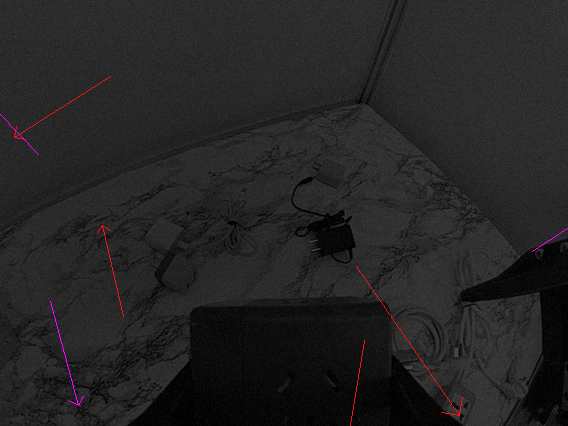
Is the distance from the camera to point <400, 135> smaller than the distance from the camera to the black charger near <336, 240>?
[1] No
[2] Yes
1
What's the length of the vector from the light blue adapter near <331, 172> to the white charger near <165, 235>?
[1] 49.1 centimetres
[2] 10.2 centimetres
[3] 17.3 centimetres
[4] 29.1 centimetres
4
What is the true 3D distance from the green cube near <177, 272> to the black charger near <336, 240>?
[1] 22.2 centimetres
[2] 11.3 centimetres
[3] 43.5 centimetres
1
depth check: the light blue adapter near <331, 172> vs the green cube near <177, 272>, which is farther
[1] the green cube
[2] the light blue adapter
2
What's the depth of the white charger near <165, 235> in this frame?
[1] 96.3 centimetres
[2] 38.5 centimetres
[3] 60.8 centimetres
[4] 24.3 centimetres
2
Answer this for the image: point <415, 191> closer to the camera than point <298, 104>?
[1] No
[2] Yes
2
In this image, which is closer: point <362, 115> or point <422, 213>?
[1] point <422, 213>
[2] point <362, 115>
1
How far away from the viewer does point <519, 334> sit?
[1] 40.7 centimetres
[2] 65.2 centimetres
1
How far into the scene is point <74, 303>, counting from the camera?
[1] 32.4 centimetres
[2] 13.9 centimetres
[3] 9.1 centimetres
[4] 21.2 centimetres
1
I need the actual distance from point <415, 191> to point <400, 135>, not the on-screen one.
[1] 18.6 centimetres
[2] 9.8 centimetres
1
